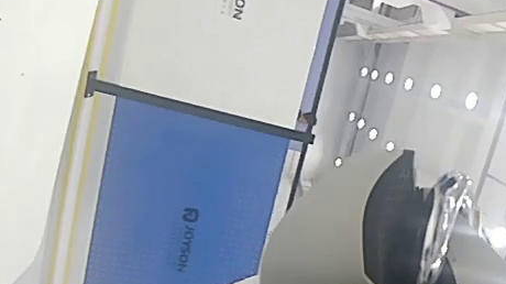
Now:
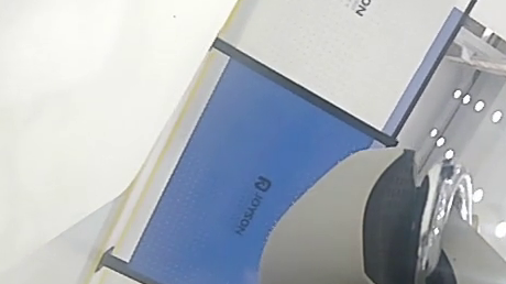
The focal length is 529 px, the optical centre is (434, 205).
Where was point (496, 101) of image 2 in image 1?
[404, 69]
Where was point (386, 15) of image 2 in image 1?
[267, 12]
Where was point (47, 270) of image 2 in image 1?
out of view
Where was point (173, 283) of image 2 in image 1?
out of view
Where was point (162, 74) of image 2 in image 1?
[33, 134]
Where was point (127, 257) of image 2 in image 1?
out of view
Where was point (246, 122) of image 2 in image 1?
[156, 157]
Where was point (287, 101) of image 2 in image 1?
[192, 124]
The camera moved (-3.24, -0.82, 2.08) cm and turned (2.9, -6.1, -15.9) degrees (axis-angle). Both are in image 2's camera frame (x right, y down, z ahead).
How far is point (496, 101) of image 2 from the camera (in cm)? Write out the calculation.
Match in image 1: (404, 69)
Lens distortion: small
With the camera's turn undone = (404, 69) rotated by (-2.9, 6.1, 15.9) degrees = (494, 101)
Shift in x = 494 - 496 = -2 px, too small to triangulate
Estimated depth ~ 706.8 cm
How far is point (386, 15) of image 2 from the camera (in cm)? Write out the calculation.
Match in image 1: (267, 12)
Lens distortion: small
With the camera's turn undone = (267, 12) rotated by (-2.9, 6.1, 15.9) degrees = (382, 16)
Shift in x = 382 - 386 = -4 px, too small to triangulate
Estimated depth ~ 294.8 cm
